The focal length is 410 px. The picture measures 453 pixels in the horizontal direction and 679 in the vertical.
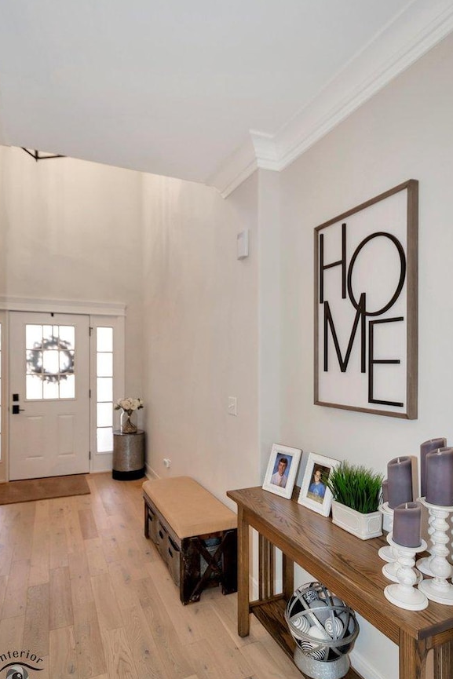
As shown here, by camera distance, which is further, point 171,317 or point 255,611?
point 171,317

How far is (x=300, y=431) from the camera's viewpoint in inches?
85.2

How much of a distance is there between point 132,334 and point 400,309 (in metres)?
4.30

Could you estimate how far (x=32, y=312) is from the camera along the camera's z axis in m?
4.86

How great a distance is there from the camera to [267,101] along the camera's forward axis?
1.97m

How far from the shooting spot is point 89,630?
6.88 feet

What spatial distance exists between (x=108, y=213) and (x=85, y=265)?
76 centimetres

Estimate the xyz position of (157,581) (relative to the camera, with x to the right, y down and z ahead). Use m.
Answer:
(-0.44, 1.55, 2.57)

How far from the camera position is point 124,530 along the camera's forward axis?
11.0 feet

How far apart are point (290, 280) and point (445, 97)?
1.07 meters

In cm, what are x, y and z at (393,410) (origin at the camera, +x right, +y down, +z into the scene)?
(65, 27, 157)

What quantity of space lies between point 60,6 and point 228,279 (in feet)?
5.31

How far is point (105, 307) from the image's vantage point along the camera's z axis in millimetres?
5239

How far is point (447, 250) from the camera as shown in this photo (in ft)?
4.56

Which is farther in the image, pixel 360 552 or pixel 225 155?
pixel 225 155

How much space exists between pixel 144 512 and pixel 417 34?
3.62 m

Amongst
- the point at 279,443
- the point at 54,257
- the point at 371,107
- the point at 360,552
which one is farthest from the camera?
the point at 54,257

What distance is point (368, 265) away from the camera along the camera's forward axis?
1711 mm

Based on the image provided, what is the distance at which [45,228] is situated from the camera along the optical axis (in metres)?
4.99

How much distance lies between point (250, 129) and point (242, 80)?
15.2 inches

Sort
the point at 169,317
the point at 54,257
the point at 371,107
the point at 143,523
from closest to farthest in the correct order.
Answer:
1. the point at 371,107
2. the point at 143,523
3. the point at 169,317
4. the point at 54,257

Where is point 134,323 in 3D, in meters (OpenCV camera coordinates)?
(-1.23, -0.22, 5.41)

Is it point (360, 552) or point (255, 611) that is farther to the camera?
point (255, 611)
